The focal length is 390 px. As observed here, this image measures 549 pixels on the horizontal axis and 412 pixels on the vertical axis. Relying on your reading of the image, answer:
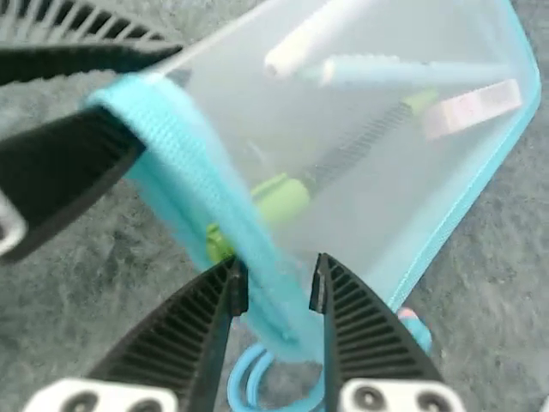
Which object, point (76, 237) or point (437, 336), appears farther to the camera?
point (437, 336)

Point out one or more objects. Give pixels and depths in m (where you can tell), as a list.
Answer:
- green highlighter (279,199)
- pink eraser (472,107): 0.218 m
- light blue pen (403,70): 0.202 m

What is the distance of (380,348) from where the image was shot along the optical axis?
90 millimetres

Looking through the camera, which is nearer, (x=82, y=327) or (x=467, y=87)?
(x=82, y=327)

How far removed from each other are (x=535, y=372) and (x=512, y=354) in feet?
0.063

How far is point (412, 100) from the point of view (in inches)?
8.09

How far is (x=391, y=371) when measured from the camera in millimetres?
82

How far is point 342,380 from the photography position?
80mm

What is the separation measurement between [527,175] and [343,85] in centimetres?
12.9

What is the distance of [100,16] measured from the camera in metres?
0.104

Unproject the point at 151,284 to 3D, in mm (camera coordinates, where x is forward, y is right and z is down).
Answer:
(191, -65, 39)

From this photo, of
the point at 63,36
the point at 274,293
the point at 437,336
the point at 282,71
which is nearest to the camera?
the point at 63,36

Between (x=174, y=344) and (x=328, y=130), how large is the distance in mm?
130

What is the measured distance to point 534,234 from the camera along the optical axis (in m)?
0.229

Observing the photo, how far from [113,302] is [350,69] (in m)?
0.162

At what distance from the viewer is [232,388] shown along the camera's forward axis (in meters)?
0.193

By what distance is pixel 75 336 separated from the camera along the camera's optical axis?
0.605ft

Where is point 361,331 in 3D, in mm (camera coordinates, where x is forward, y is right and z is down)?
(95, 19, 31)
